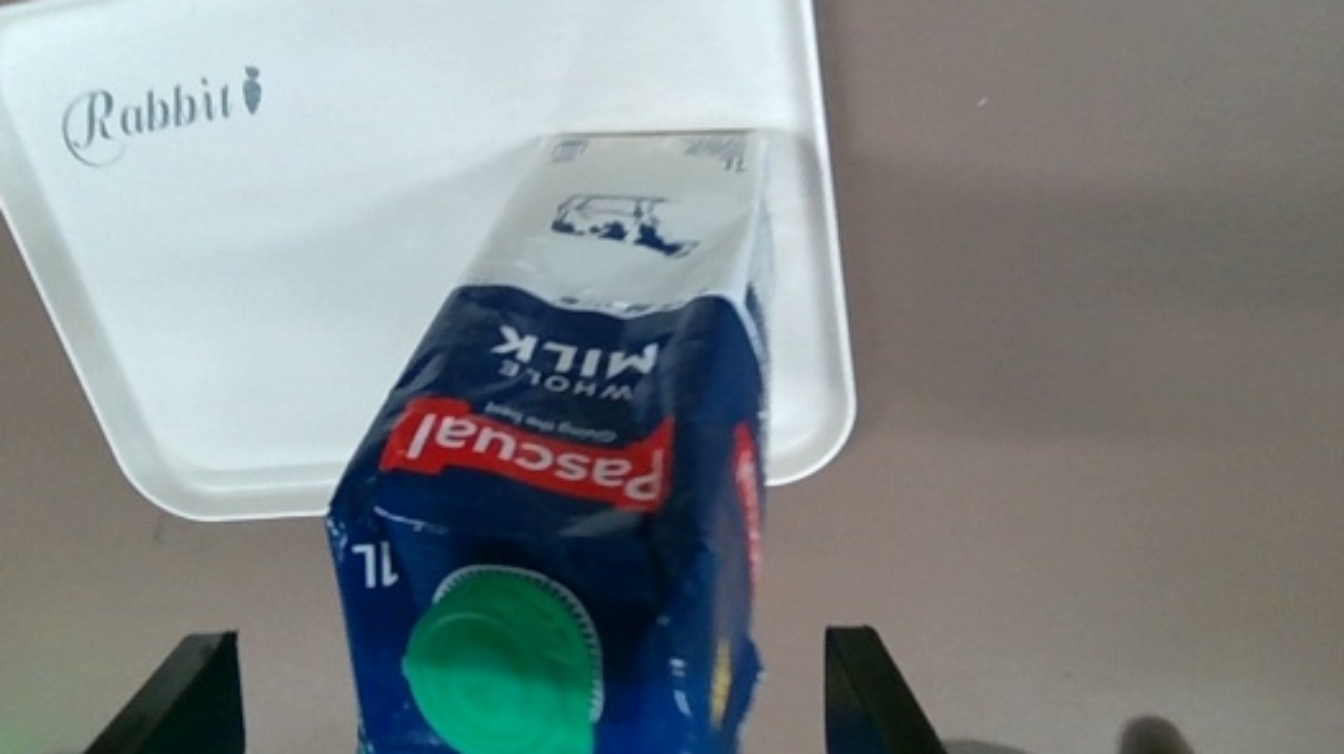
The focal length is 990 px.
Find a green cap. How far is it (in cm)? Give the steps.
Pixel: (504, 676)
Edges: (404, 668), (599, 668)
Size in the image = 599 - 404 = 195 px
Actual size ≈ 3.1 cm
Distance = focal length × actual size / size in the image = 990 × 3.1 / 195 = 15.7 cm
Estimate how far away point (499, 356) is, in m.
0.20
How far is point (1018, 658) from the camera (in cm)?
40.4
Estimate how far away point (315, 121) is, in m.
0.34
